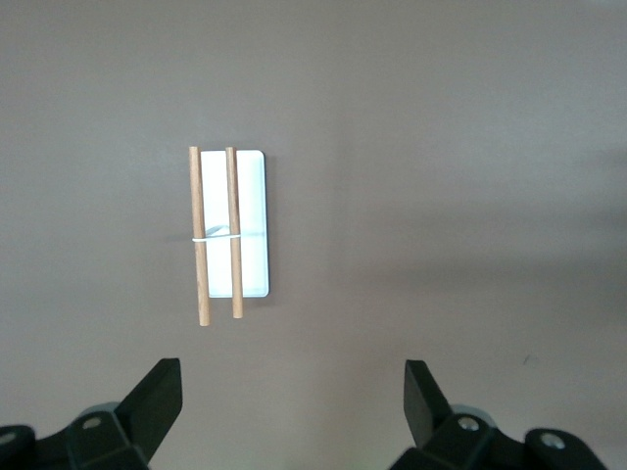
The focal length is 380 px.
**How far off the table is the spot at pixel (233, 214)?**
0.063 meters

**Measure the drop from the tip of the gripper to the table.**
0.469 meters

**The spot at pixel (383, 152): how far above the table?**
0.000 meters

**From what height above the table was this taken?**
0.623 meters

